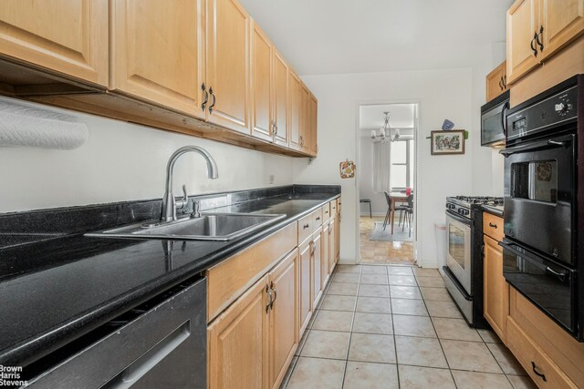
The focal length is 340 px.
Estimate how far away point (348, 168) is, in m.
4.215
